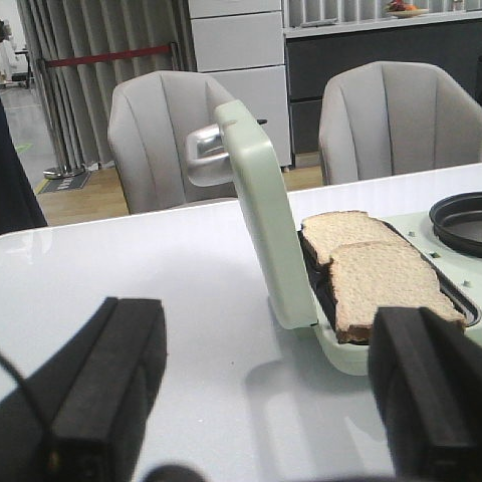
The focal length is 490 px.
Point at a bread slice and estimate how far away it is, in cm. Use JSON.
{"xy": [374, 275], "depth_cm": 48.1}
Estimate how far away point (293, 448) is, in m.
0.404
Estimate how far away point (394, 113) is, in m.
1.457
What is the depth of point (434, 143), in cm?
143.7
